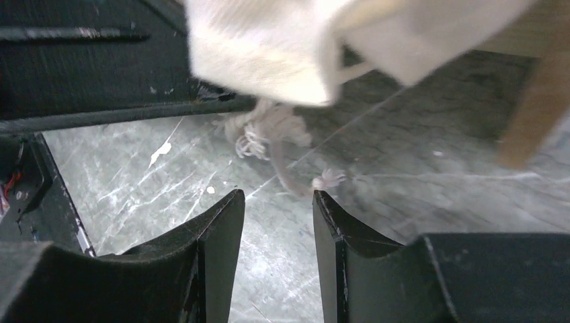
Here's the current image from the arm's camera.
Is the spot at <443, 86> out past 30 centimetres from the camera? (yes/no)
no

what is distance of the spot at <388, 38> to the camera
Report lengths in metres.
0.068 metres

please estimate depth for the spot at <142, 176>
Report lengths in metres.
0.291 metres

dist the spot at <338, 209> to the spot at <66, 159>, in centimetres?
40.5 centimetres

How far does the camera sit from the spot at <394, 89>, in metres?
0.195 metres

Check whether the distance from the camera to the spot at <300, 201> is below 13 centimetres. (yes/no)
no

